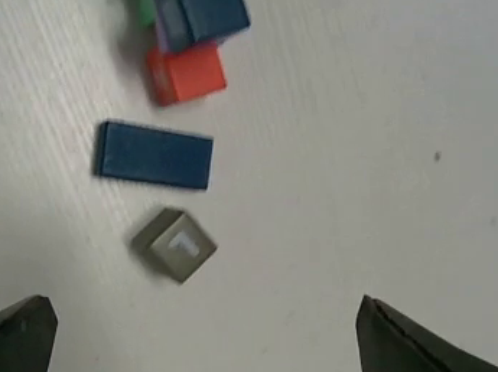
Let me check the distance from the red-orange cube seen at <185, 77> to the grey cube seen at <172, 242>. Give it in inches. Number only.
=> 3.3
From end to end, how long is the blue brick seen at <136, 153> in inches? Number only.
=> 2.4
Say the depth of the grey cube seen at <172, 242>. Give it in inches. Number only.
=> 11.5
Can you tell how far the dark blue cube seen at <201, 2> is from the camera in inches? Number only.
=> 9.3
